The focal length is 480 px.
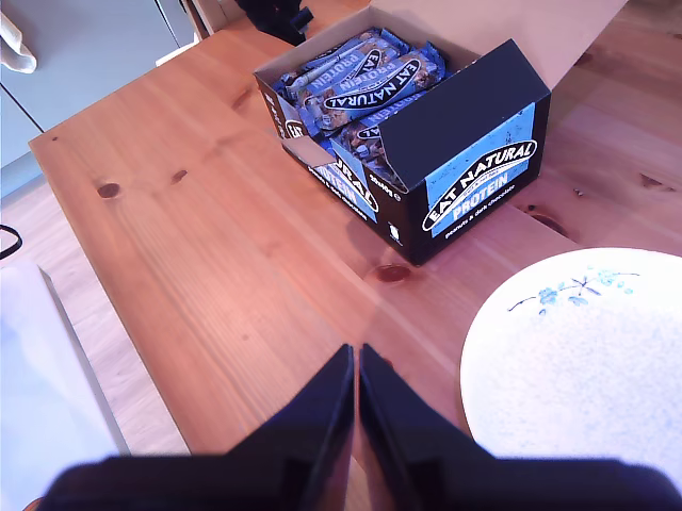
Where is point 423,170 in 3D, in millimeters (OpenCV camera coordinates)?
(51, -59, 326)

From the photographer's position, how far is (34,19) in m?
1.660

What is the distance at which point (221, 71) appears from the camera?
67.0 centimetres

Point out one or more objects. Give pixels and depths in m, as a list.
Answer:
- white flowered bowl [586,363]: 0.313 m

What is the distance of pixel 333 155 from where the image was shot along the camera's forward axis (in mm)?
396

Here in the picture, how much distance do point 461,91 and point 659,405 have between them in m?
0.236

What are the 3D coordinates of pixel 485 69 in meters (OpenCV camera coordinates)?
(0.098, -0.134, 0.345)

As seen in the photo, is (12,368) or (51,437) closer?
(51,437)

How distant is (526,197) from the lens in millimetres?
416

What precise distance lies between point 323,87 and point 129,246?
0.249 metres

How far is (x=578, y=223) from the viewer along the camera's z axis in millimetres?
388

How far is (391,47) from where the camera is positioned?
467 millimetres

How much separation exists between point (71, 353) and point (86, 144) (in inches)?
13.05

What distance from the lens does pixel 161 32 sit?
1.943 m

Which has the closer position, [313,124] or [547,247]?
[547,247]

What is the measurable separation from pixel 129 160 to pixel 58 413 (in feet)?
1.042

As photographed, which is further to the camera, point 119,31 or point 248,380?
point 119,31

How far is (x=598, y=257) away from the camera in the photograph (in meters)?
0.327
